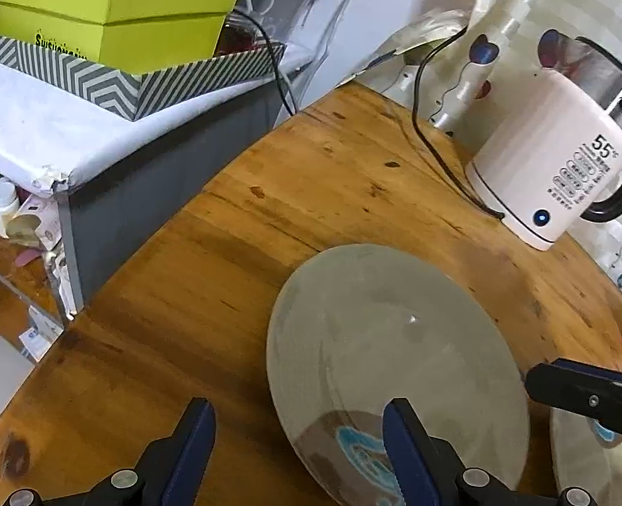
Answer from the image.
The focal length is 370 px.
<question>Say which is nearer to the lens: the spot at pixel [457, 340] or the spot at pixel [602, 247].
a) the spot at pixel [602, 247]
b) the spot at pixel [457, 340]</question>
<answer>b)</answer>
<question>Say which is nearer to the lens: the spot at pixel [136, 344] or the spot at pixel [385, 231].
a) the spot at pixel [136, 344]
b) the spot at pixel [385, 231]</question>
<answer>a)</answer>
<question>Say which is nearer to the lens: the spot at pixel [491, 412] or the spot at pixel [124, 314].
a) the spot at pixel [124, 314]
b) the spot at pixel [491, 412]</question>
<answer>a)</answer>
